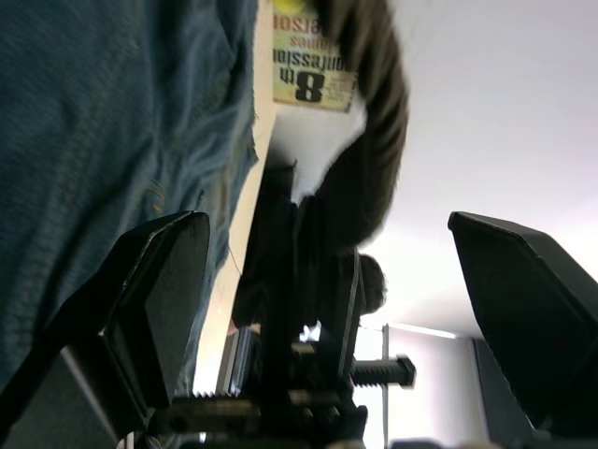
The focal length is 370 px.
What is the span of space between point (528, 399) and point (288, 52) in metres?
0.676

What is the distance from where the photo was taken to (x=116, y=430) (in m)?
0.062

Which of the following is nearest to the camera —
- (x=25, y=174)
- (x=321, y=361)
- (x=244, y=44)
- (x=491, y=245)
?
(x=491, y=245)

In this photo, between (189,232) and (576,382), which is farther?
(189,232)

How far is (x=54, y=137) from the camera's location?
0.401ft

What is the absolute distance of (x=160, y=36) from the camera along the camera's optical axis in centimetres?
18.7

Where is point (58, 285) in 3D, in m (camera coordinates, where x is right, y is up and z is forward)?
(-0.091, -0.024, 0.138)

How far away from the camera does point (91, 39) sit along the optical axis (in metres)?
0.127

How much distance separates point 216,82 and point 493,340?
24.7cm

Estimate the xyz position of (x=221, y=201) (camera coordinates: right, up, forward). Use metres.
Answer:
(-0.083, 0.023, 0.401)

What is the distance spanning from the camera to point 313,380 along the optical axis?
0.503 feet

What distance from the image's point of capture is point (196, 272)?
94 mm

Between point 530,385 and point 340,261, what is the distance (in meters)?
0.087

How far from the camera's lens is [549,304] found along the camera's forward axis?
6.5cm

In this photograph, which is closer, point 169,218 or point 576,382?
point 576,382

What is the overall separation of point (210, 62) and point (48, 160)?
15.4 centimetres

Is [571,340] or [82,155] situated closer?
[571,340]

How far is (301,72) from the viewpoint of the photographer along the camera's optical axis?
2.270 feet

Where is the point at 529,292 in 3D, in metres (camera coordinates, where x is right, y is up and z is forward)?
(0.045, -0.013, 0.070)

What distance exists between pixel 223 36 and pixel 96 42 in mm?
143

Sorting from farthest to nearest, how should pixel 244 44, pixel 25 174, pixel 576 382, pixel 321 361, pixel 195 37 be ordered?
pixel 244 44, pixel 195 37, pixel 321 361, pixel 25 174, pixel 576 382

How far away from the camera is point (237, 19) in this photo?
0.873 ft

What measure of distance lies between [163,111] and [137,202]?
0.057 metres
